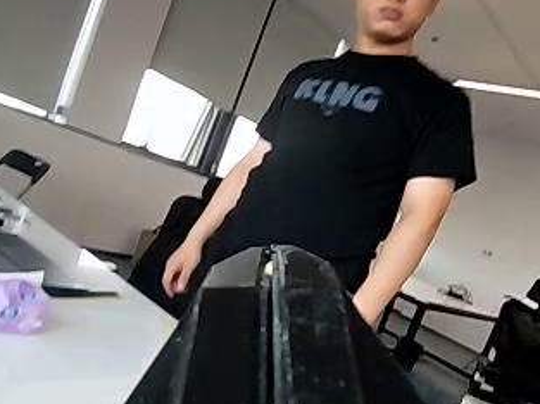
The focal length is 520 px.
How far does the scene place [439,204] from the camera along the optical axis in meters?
1.015

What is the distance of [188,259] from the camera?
115.6 centimetres

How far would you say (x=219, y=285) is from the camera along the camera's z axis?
7.7cm

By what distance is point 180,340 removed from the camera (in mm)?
67

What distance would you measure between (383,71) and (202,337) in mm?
1062

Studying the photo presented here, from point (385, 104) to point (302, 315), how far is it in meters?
1.014

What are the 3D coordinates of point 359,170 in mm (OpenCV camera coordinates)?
(176, -62, 1035)

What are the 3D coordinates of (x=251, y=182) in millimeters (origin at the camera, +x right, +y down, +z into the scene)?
(-42, -43, 1152)

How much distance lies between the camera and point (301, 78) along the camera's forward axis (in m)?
1.143

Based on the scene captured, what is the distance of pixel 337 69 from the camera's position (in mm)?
1101

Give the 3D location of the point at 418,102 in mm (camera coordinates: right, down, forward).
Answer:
(289, -192, 1040)

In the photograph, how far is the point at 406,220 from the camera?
1.007 meters

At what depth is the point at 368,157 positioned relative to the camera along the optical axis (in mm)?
1032

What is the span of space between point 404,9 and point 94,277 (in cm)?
84.4

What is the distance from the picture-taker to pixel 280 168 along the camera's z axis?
1103mm
